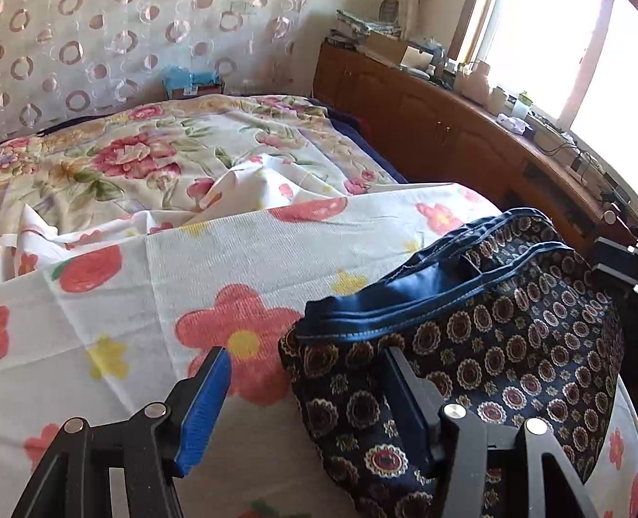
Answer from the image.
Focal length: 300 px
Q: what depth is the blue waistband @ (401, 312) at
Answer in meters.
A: 0.119 metres or so.
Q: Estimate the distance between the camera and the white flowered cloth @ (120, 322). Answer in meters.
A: Approximately 0.126 metres.
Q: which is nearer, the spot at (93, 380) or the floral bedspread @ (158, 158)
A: Pretty sure it's the spot at (93, 380).
